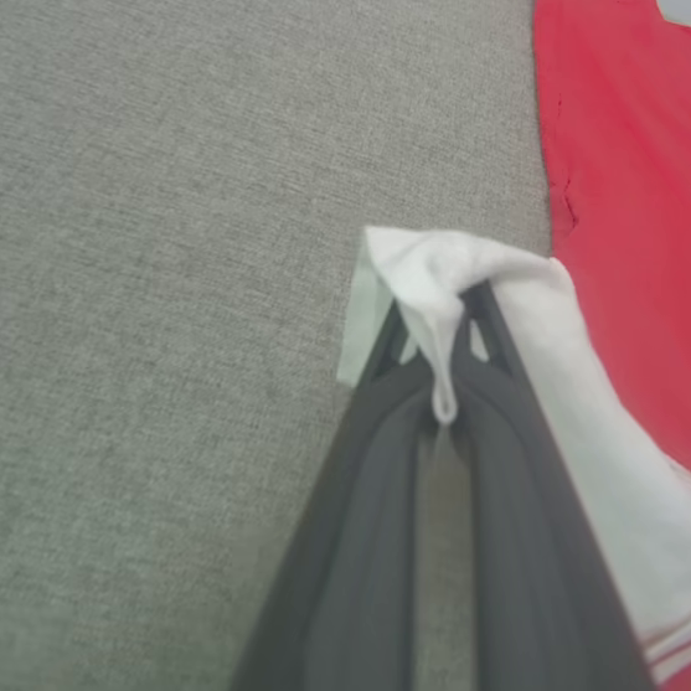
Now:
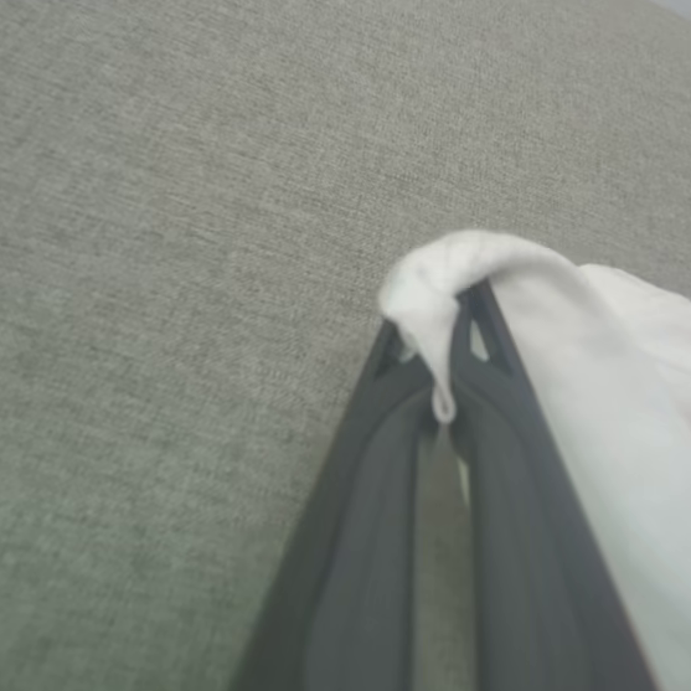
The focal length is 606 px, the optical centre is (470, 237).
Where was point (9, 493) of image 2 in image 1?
[184, 347]
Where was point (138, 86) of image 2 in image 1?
[235, 80]
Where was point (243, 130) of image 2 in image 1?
[313, 113]
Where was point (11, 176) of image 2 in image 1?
[158, 145]
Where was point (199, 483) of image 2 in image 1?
[305, 347]
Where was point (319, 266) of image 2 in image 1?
[375, 209]
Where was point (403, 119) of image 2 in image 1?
[430, 104]
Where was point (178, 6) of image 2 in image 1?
[255, 19]
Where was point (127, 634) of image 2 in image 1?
[266, 436]
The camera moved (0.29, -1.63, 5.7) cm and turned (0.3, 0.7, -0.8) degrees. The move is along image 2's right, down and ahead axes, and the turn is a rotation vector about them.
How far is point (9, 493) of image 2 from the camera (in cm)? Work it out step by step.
Match in image 1: (184, 347)
Lens distortion: too large to triangulate
Depth ≈ 10.5 cm
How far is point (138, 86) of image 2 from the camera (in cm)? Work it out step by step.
Match in image 1: (235, 80)
Lens distortion: small
Without the rotation = (235, 80) rotated by (-0.3, -0.7, 0.8) degrees = (229, 79)
Parallax in x = 229 − 138 = 91 px
Pixels from centre = 229 − 470 = -241 px
Depth = (focal length × move right − pixels from centre × move ahead) ÷ parallax = (606 × 0.29 − (-241) × 5.7) ÷ 91 = (175.74 − (-1373.7)) ÷ 91 = 1549.44 ÷ 91 = 17.0 cm
